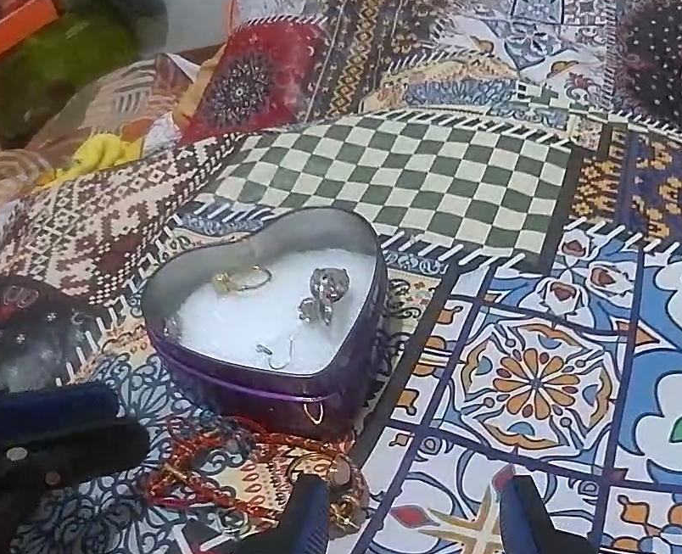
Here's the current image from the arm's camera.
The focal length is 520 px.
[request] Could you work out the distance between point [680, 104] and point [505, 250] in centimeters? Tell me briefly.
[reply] Roughly 40.6 cm.
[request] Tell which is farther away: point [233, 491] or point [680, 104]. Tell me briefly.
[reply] Point [680, 104], it's more distant.
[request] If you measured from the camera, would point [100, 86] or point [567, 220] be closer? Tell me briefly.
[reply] Point [567, 220], it seems.
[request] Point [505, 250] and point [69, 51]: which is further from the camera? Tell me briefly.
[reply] I'd go with point [69, 51].
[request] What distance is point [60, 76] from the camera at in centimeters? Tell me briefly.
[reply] 138.7 cm or so.
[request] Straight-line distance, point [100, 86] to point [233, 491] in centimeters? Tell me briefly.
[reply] Roughly 123.1 cm in a straight line.
